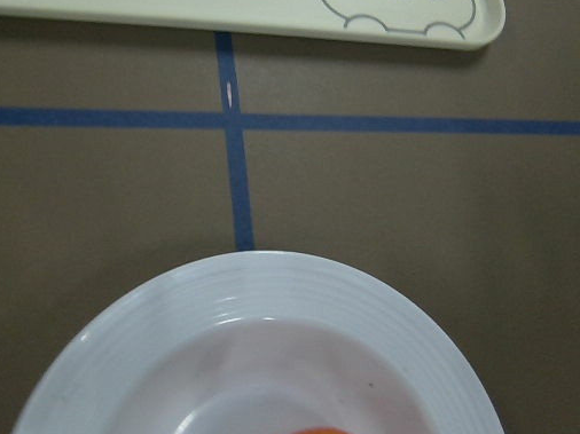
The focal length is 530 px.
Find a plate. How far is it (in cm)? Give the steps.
Pixel: (238, 350)
Endpoints: (52, 365), (469, 365)
Apparent size = 469 − 52 = 417 px
Actual size ≈ 18.4 cm
Distance from the camera = focal length × actual size ÷ apparent size = 530 × 18.4 ÷ 417 = 23.4 cm
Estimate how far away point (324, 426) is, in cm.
25.0
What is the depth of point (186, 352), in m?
0.227
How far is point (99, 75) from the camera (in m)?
0.289
